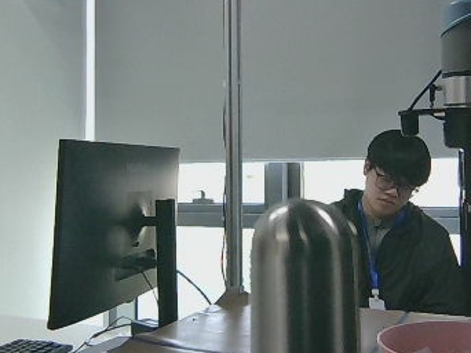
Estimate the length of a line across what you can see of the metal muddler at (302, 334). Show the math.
True size ~ 2.0 cm
Opposite edges: (252, 335), (357, 334)
Apparent size = sqrt((357 - 252)**2 + (335 - 334)**2) = 105 px
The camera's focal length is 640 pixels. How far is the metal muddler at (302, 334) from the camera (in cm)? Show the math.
Depth = focal length * true size / apparent size = 640 * 2.0 / 105 = 12.2 cm
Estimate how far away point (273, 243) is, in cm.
12.5
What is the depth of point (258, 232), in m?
0.130
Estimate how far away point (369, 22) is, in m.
2.495
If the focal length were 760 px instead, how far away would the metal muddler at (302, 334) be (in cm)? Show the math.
Depth = focal length * true size / apparent size = 760 * 2.0 / 105 = 14.5 cm
